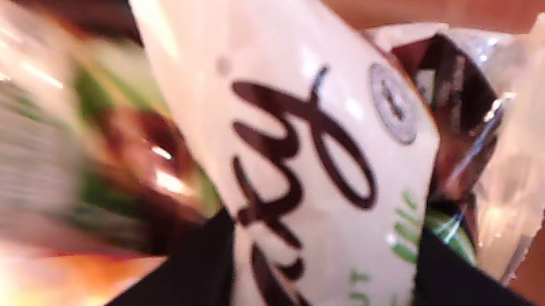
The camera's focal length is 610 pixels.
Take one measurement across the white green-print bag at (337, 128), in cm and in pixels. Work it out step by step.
Physical size ≈ 3.7 cm
Opposite edges: (199, 162), (427, 107)
Size in the image = √((427 − 199)² + (162 − 107)²) = 235 px
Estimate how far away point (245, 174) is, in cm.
8.6
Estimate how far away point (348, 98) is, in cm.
8.6
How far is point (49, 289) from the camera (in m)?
0.143
